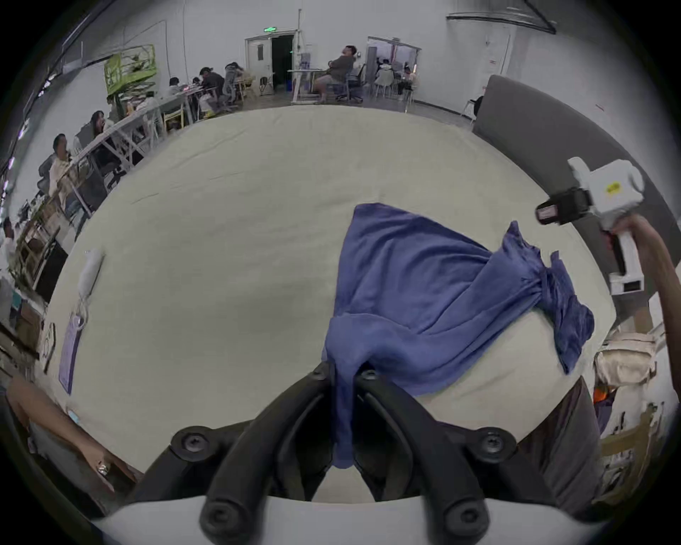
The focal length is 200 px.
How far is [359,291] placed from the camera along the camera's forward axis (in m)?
0.242

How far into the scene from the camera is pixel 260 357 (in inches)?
7.57

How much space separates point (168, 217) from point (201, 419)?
377 mm

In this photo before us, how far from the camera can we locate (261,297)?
0.231 m

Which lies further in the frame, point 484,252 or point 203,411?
point 484,252

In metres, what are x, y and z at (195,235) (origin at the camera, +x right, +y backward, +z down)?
(-0.246, -0.281, -0.064)

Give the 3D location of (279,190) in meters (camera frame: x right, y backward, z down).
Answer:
(-0.117, -0.354, -0.157)

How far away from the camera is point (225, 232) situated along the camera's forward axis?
0.286 m

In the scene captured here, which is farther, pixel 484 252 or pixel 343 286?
pixel 484 252

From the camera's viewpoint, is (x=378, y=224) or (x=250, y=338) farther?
(x=378, y=224)

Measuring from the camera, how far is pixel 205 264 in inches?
9.89

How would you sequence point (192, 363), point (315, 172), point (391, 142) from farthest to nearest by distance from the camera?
point (391, 142), point (315, 172), point (192, 363)

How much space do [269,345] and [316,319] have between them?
6.0 centimetres

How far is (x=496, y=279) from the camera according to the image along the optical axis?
254mm

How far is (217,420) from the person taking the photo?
5.80 inches

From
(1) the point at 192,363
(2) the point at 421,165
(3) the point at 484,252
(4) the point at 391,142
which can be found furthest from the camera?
(4) the point at 391,142

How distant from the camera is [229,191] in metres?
0.351

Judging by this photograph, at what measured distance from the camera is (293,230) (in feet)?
0.969

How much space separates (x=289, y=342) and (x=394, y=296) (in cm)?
13.5

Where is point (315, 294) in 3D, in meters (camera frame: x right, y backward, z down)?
(-0.030, -0.239, 0.026)

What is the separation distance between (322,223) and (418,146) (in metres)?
0.530

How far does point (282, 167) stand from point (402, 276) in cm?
35.7

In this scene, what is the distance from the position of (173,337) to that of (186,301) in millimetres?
52
